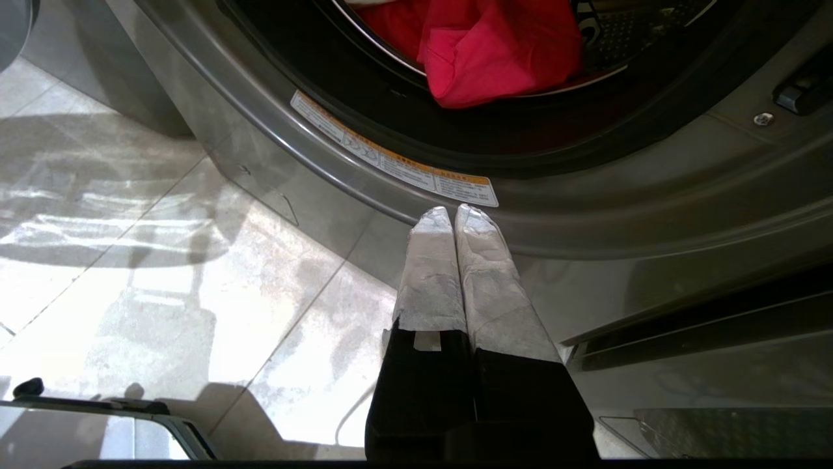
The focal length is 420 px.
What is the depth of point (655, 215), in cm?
30.3
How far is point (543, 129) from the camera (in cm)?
35.0
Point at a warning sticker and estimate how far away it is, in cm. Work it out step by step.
Location: (396, 166)
Opposite edges: (296, 111), (498, 204)
Size in the image = √((498 - 296)² + (204 - 111)²) = 222 px
Real size ≈ 24.2 cm
Distance = focal length × real size / size in the image = 420 × 24.2 / 222 = 45.8 cm
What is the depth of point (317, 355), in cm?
67.8
